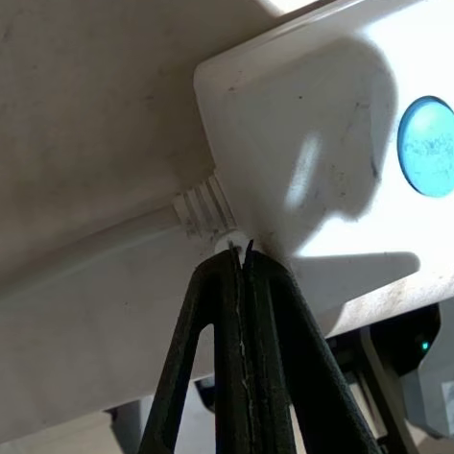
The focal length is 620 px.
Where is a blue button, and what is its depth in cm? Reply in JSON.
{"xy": [429, 135], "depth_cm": 12.3}
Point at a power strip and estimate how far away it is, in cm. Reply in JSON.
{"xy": [425, 57], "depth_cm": 11.9}
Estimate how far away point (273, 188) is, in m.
0.126
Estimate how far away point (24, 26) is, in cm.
12.3
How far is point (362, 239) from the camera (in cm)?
13.4
